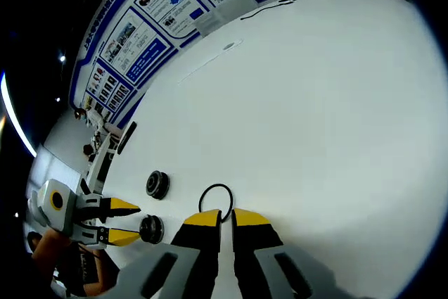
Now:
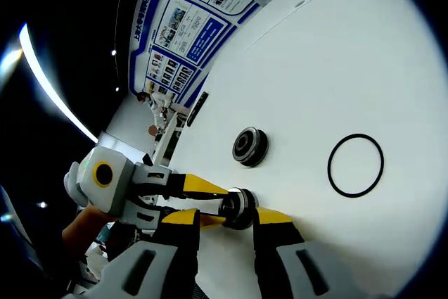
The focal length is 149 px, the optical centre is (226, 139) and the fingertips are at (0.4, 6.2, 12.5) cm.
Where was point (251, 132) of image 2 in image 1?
[156, 175]
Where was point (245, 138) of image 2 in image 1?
[152, 179]
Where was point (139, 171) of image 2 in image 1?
[79, 199]
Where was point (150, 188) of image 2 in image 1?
[88, 212]
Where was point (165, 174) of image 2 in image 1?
[98, 199]
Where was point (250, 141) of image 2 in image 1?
[156, 181]
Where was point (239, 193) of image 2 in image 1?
[151, 217]
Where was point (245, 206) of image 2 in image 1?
[153, 227]
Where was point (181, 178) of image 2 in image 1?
[108, 201]
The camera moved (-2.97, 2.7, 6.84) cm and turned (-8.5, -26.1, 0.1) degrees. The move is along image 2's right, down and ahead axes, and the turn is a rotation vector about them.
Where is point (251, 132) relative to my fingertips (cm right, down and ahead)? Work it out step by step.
Match in image 1: (156, 175)
Lens distortion: too large to triangulate
Estimated depth ≈ 15.9 cm
Right of the camera = (x − centre x) × depth / focal length = (251 − 226) × 15.9 / 149 = 2.7 cm
Down from the camera = (y − centre y) × depth / focal length = (132 − 139) × 15.9 / 149 = -0.7 cm
From the fingertips = (right, down, depth) − fingertips = (2.7, -0.7, 15.9) − (0.4, 6.2, 12.5) = (2.3, -6.9, 3.4) cm
Would closing now pinch that exact spot? no
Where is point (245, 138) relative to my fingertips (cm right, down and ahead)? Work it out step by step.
Match in image 1: (152, 179)
Lens distortion: too large to triangulate
Estimated depth ≈ 16.5 cm
Right of the camera = (x − centre x) × depth / focal length = (245 − 226) × 16.5 / 149 = 2.1 cm
Down from the camera = (y − centre y) × depth / focal length = (138 − 139) × 16.5 / 149 = -0.1 cm
From the fingertips = (right, down, depth) − fingertips = (2.1, -0.1, 16.5) − (0.4, 6.2, 12.5) = (1.7, -6.3, 4.0) cm
Would closing now pinch that exact spot? no
